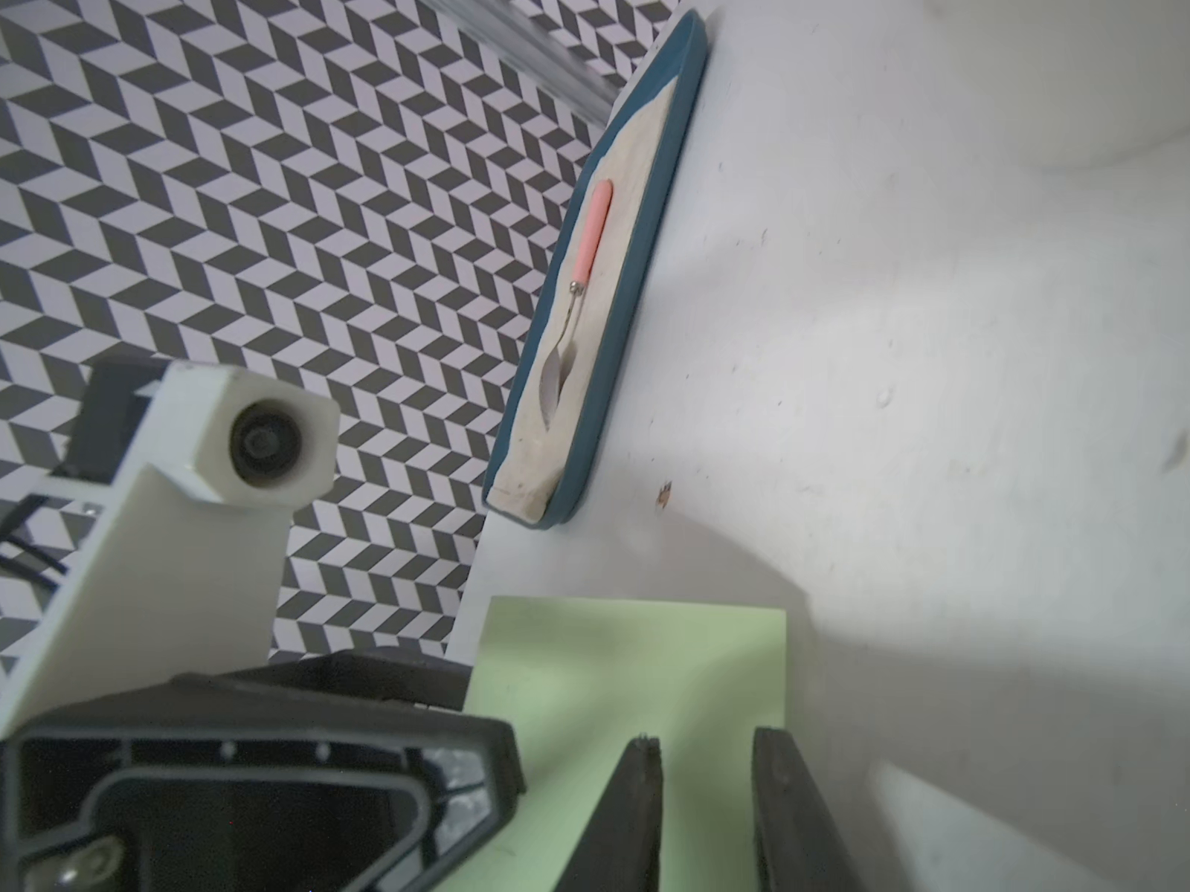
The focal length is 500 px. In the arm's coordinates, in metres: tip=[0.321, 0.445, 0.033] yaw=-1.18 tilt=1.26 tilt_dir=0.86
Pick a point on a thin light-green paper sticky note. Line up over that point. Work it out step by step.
Thin light-green paper sticky note: pixel (620, 655)
Going straight down, the gripper lands at: (772, 753)
Error right in the image ≈ -0.022 m
Error up in the image ≈ 0.019 m
Image right, in the arm's axes = (cos(yaw), sin(yaw)) = (cos(-1.18), sin(-1.18)) = (0.381, -0.925)
Image up, in the arm's axes = (-sin(yaw), cos(yaw)) = (0.925, 0.381)
Move = error right · image right + error up · image up = -0.022 · (0.381, -0.925) + 0.019 · (0.925, 0.381) = (0.009, 0.028) m
Goal = tip + move = (0.321, 0.445) + (0.009, 0.028) = (0.330, 0.473) m
Distance to move = √(0.009² + 0.028²) = 0.029 m
Lined up before moving (within 0.02 m)? 0.029 ≥ 0.02, so no
